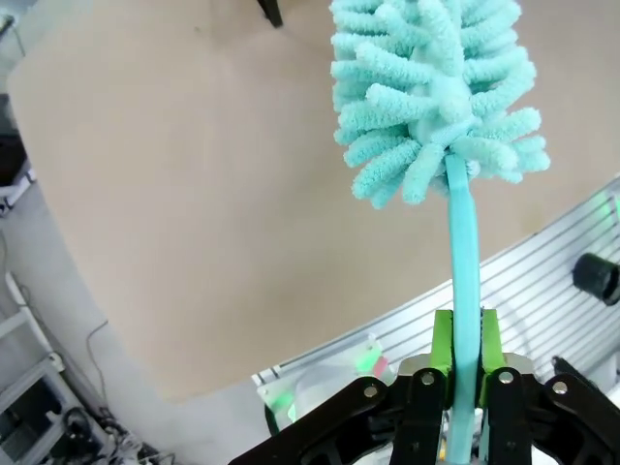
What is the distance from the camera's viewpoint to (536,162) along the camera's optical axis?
12.7cm

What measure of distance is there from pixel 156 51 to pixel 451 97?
1.163ft

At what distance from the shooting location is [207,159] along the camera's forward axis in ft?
1.21

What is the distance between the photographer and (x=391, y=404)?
10.2 cm

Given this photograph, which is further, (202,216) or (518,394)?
(202,216)

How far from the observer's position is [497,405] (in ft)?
0.28

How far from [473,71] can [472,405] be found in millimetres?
130

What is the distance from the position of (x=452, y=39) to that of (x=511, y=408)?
0.12 m

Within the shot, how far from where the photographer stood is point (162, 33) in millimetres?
319

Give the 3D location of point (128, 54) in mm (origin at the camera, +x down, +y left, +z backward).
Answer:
(-220, 212, -310)

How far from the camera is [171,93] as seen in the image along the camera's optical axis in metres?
0.34

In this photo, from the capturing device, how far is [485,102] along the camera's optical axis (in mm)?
117

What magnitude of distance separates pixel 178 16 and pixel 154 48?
0.05 m

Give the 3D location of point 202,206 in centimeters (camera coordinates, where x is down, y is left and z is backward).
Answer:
(-4.9, 12.8, -37.6)

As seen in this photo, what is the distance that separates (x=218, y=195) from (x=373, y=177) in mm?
281

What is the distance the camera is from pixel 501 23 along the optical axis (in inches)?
4.33

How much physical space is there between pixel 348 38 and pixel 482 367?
0.14m

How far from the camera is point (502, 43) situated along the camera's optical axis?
0.375ft

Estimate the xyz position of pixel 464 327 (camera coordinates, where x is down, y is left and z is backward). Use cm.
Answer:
(2.8, -5.4, -11.8)
